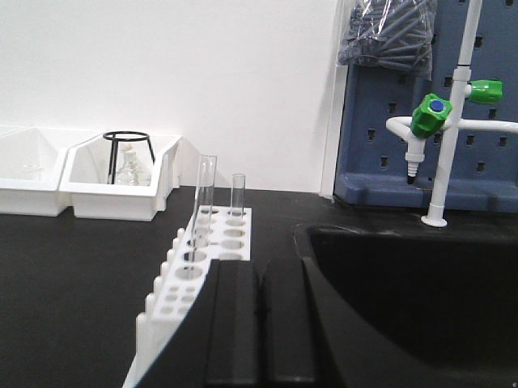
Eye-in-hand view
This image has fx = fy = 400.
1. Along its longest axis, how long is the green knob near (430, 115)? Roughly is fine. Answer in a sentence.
Tip to tip, the green knob near (430, 115) measures about 0.05 meters.
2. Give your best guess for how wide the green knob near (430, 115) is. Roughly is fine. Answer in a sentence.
The physical width of the green knob near (430, 115) comes out to 0.04 meters.
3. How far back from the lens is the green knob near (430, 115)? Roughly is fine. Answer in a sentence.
Relative to the camera, the green knob near (430, 115) sits at a depth of 0.50 meters.
